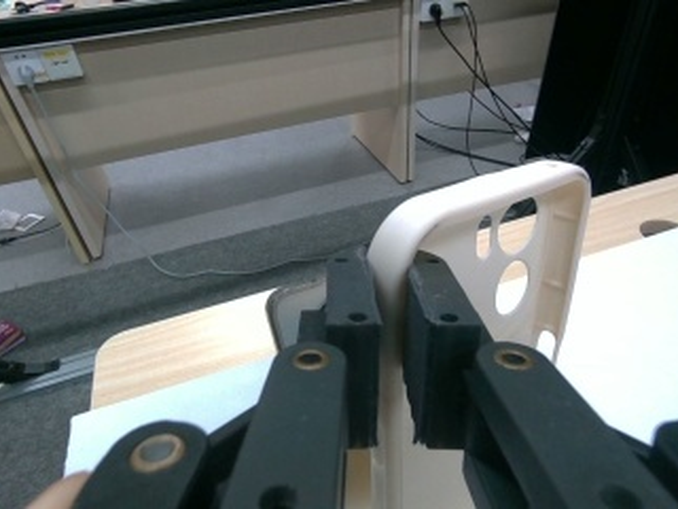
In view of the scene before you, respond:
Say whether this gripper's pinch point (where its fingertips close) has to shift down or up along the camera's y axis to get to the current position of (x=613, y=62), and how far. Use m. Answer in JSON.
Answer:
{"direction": "up", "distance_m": 0.549}

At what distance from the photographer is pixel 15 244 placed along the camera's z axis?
1765 millimetres

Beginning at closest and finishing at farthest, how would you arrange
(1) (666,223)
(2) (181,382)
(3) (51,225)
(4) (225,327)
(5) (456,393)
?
(5) (456,393) → (2) (181,382) → (4) (225,327) → (1) (666,223) → (3) (51,225)

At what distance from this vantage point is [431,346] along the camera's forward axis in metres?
0.075

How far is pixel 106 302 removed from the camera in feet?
4.810

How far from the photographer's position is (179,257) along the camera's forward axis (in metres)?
1.617

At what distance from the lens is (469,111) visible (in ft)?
7.594

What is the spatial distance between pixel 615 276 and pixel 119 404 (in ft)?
1.333

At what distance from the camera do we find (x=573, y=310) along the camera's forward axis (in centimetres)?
36.0

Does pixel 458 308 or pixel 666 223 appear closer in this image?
pixel 458 308

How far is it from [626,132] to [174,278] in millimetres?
1469

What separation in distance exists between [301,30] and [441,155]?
857 millimetres

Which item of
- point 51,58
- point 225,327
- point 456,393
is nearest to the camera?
point 456,393

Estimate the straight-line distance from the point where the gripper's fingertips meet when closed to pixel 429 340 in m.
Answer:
0.039

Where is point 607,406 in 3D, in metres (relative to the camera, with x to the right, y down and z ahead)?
(0.173, 0.098, 0.293)

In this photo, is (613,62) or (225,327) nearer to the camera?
(225,327)

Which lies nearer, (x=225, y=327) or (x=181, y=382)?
(x=181, y=382)

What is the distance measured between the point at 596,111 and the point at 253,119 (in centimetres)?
108.7

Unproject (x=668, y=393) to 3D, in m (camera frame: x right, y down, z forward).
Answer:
(0.216, 0.091, 0.296)

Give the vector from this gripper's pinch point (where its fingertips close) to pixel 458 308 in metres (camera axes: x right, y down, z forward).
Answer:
(0.010, 0.002, -0.034)

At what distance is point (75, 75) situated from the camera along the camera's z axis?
128.4cm

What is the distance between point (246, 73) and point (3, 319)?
1086mm

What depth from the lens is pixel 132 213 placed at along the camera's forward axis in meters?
1.888

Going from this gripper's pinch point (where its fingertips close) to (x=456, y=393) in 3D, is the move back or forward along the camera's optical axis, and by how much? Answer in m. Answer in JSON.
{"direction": "back", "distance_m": 0.037}

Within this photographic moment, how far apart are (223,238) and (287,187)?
0.390m

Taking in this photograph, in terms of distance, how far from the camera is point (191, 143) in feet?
5.017

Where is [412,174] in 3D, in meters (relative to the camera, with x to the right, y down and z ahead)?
(0.295, -0.321, 1.858)
